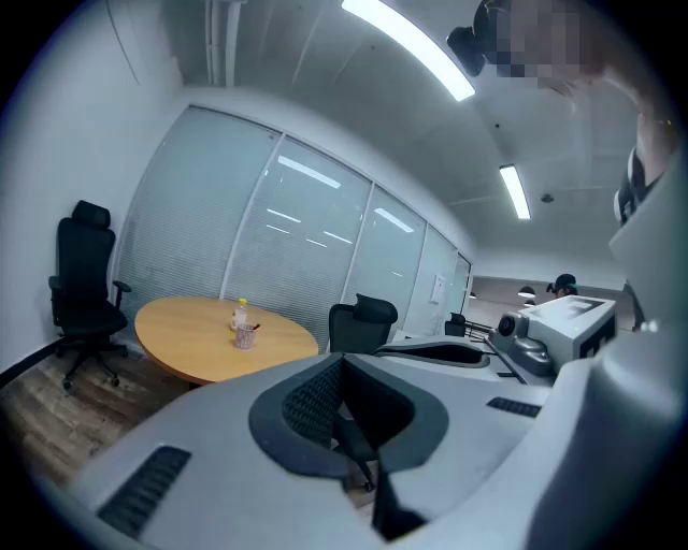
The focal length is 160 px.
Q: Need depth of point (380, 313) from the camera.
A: 0.98m
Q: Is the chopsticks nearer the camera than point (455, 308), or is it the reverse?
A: no chopsticks in view
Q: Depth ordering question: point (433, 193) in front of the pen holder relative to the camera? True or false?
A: false
